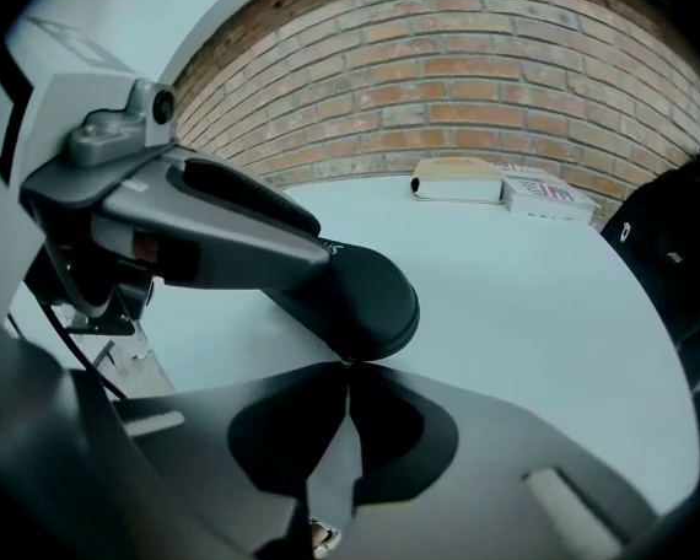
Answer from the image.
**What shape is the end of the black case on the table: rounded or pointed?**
Rounded

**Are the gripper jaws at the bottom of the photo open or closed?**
Closed, or nearly so

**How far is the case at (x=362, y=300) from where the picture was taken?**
9.5 centimeters.

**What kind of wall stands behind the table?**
A brick wall

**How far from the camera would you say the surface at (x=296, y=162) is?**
55.8 centimeters.

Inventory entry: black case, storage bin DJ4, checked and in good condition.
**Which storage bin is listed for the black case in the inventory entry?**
The black case is listed under storage bin DJ4.

